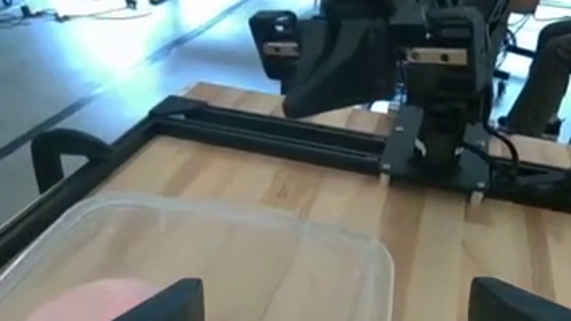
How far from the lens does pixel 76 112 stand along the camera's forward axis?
2.765 m

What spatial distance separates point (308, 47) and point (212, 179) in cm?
28.5

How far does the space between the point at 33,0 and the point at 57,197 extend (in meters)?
4.434

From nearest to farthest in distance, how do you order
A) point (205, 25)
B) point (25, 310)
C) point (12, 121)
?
point (25, 310), point (12, 121), point (205, 25)

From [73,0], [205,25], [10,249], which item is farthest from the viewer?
[73,0]

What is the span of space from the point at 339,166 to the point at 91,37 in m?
3.564

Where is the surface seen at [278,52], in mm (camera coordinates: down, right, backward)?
(-86, -6, -431)

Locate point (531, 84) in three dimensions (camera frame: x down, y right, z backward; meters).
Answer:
(-0.327, 1.067, -2.269)

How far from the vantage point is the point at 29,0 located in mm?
4370

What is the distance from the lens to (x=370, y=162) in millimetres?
636

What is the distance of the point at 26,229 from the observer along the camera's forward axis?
0.504 metres

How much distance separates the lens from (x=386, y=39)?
1.143 feet

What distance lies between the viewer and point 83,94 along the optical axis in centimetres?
295.3

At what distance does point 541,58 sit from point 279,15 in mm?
2126

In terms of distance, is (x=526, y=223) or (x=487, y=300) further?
(x=526, y=223)

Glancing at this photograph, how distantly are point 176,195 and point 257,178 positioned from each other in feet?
0.322

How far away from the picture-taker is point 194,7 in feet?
14.974

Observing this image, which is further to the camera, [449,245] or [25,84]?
[25,84]

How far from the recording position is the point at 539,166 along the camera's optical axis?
0.642 meters

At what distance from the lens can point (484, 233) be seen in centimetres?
54.7

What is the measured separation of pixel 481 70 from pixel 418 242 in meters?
0.237

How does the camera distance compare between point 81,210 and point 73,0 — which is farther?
point 73,0

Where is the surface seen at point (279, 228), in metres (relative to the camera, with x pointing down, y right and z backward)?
(0.040, -0.003, -0.304)
